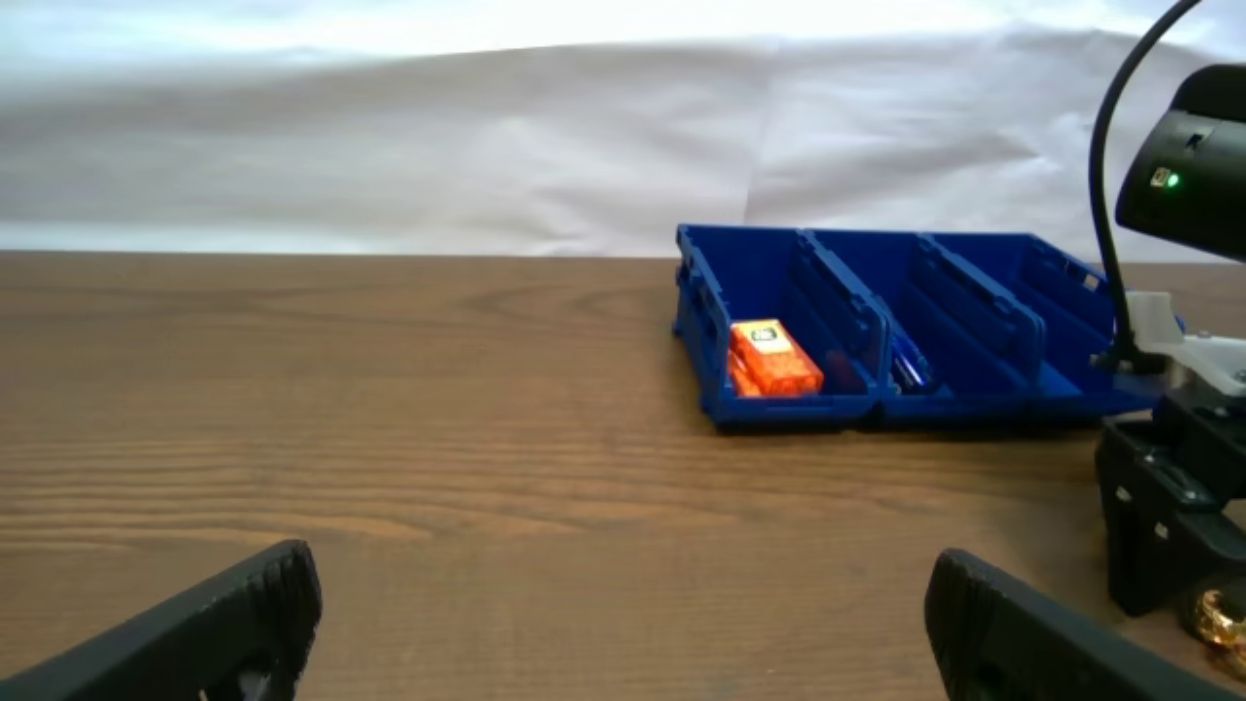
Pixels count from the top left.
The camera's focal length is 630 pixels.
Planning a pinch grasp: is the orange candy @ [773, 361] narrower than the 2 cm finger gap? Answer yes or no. No.
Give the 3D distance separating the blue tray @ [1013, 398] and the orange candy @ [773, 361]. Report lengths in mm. 150 mm.
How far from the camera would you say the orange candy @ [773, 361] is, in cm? 39.1 cm.
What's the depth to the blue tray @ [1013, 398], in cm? 38.9 cm.
